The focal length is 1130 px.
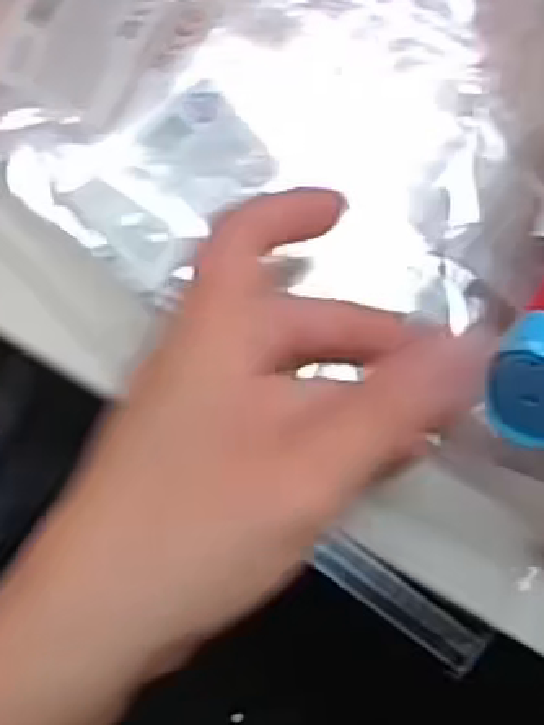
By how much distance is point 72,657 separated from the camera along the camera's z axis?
252mm

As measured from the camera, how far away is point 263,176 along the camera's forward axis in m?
0.354

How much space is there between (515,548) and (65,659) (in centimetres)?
16.1

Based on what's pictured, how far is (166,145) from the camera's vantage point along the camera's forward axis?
357mm

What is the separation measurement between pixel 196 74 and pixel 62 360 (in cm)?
9.9

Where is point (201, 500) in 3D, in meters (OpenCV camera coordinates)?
(-0.016, 0.032, 0.258)

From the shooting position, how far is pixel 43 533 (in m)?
0.261

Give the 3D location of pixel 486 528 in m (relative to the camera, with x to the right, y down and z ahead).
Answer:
(0.068, 0.053, 0.353)

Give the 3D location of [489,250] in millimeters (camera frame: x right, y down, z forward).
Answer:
(68, -34, 357)

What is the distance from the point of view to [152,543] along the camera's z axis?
10.07 inches

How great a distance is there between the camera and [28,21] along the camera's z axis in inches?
14.26

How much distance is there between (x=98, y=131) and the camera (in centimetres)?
35.7

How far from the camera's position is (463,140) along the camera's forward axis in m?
0.362

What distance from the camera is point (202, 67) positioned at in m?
0.364

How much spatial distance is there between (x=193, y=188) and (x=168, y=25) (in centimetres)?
5.4

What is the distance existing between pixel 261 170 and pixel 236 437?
11.9 cm

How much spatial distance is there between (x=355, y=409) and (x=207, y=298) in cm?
4.9

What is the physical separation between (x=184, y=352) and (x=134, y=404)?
18 mm
